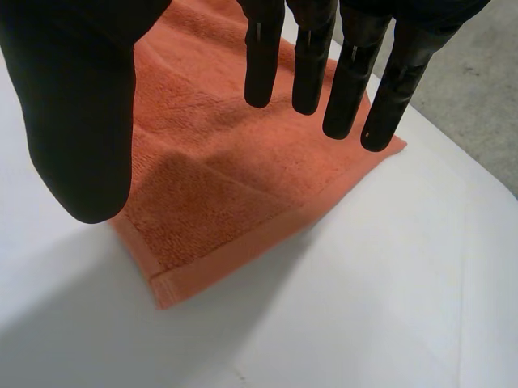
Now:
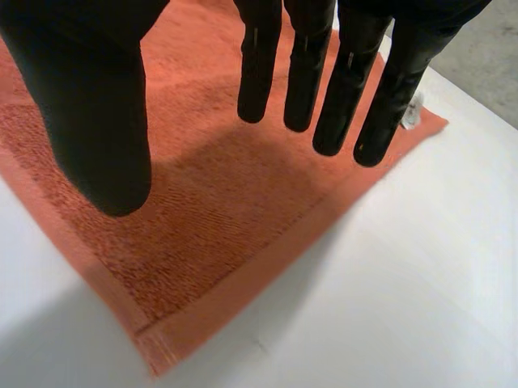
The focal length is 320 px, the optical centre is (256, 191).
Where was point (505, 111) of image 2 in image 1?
[464, 141]
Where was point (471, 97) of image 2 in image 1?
[436, 127]
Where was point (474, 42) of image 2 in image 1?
[439, 78]
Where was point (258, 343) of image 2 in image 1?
[240, 371]
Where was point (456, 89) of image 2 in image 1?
[422, 119]
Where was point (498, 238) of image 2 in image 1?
[451, 267]
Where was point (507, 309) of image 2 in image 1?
[455, 334]
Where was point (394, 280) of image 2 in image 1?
[359, 310]
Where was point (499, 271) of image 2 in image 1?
[450, 298]
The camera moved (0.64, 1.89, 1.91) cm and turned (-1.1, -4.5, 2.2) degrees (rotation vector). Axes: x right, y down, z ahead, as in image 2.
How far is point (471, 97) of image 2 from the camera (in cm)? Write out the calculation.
Match in image 1: (436, 127)
Lens distortion: small
Corrected for the turn = (436, 127) rotated by (1.1, 4.5, -2.2) degrees = (469, 110)
Shift in y = 110 - 97 = 13 px
Pixels from centre = 110 - 191 = -81 px
Depth = (focal length * move down - pixels from centre * move ahead) / shift = (320 * 1.89 - (-81) * 1.91) / 13 = (604.8 - (-154.71)) / 13 = 759.51 / 13 = 58.4 cm
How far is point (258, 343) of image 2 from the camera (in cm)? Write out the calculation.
Match in image 1: (240, 371)
Lens distortion: small
Corrected for the turn = (240, 371) rotated by (1.1, 4.5, -2.2) degrees = (272, 363)
Shift in y = 363 - 343 = 20 px
Pixels from centre = 363 - 191 = 172 px
Depth = (focal length * move down - pixels from centre * move ahead) / shift = (320 * 1.89 - 172 * 1.91) / 20 = (604.8 - 328.52) / 20 = 276.28 / 20 = 13.8 cm
